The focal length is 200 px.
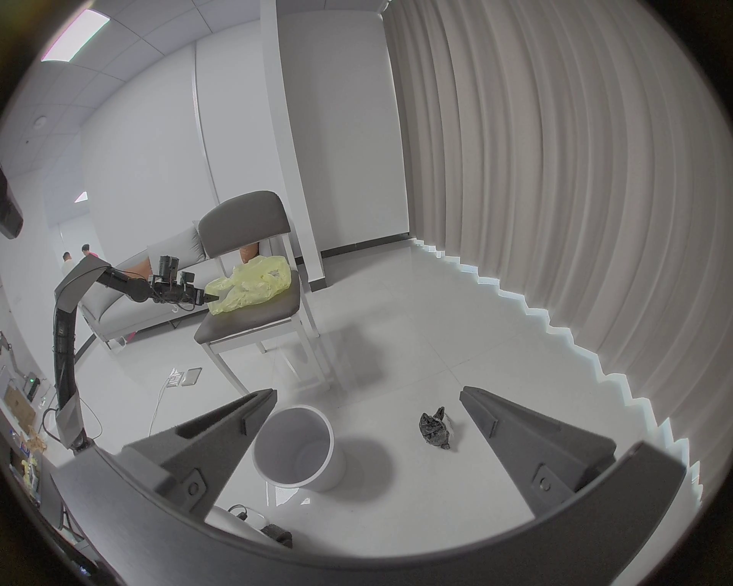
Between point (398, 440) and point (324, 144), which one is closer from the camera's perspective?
point (398, 440)

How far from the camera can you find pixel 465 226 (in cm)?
137.7

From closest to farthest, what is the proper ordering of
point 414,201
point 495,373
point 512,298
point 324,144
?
point 495,373 → point 512,298 → point 324,144 → point 414,201

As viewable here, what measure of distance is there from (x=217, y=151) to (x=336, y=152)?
4.017ft

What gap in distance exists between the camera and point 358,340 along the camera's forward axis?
103.9 cm

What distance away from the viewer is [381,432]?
0.61 m

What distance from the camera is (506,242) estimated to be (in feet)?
3.50

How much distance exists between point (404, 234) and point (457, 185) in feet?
3.44

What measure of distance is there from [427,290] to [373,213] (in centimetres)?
121.4

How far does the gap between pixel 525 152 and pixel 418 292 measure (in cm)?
106.6

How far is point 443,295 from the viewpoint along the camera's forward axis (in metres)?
1.27

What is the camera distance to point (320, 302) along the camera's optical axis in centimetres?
142.4

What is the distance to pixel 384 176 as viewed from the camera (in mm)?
1964

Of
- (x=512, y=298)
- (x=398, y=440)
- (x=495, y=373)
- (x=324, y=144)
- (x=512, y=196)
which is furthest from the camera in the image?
(x=324, y=144)

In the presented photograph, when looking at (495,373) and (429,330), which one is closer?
(495,373)

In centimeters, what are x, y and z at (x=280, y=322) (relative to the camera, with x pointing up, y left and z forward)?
(-9.2, 27.0, 59.4)

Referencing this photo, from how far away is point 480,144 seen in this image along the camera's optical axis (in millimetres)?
1000

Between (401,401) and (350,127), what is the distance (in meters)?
2.32

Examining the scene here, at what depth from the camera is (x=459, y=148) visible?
1179 millimetres

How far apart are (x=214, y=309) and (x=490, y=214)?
151.7cm

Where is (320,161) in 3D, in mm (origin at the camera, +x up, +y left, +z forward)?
(1321, 459, 1738)

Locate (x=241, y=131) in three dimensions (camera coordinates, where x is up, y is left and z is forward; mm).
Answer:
(1591, 1217, 1392)

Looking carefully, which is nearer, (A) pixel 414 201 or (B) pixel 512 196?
(B) pixel 512 196
